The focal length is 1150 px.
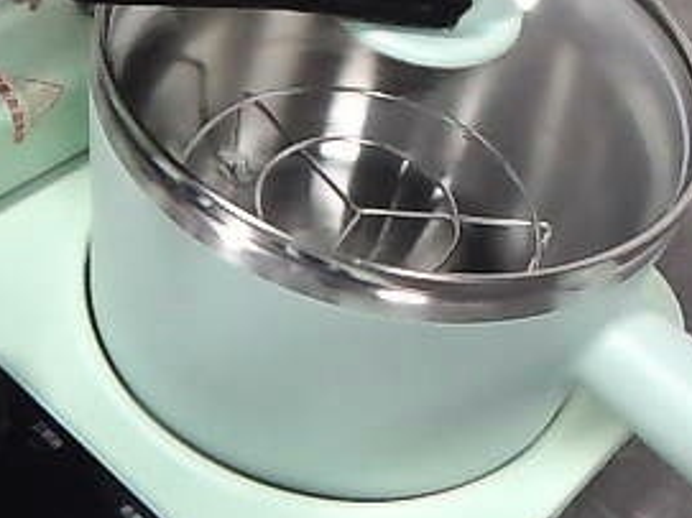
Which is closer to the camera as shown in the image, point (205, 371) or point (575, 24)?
point (205, 371)

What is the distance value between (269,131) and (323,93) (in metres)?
0.020

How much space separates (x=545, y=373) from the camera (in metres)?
0.281

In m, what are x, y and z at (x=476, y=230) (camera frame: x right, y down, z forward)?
(0.039, -0.008, 0.343)

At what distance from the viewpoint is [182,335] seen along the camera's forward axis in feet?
0.918

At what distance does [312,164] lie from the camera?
1.146 ft

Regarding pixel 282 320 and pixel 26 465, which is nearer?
pixel 282 320

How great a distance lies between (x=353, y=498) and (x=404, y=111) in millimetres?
119

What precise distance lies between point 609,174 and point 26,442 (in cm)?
17.2

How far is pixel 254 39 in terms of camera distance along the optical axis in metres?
0.339

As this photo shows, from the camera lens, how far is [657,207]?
28.5 cm

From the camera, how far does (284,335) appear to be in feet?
0.850

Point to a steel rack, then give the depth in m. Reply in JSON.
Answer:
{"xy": [356, 190], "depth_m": 0.351}

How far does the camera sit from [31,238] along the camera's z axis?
347 mm

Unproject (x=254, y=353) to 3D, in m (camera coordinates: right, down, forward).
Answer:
(-0.022, 0.022, 0.269)

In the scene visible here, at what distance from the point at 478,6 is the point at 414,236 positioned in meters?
0.090

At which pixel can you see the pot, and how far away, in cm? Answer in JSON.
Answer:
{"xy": [330, 355], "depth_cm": 26.1}

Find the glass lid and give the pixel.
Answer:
(586,75)

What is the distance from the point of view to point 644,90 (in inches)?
12.20

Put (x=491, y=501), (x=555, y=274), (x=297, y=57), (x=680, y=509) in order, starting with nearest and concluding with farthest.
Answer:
1. (x=555, y=274)
2. (x=491, y=501)
3. (x=297, y=57)
4. (x=680, y=509)
